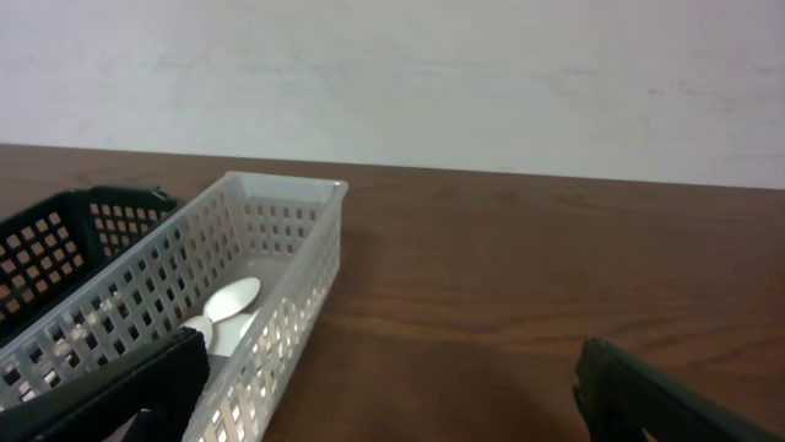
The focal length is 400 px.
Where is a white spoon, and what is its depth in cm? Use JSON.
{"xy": [229, 300], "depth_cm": 34.6}
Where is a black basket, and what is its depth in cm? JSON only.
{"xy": [66, 237], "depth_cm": 34.3}
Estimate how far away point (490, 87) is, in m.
0.543
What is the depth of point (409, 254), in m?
0.421
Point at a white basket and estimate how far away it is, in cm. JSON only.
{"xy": [258, 227], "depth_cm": 39.3}
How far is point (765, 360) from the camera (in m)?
0.306
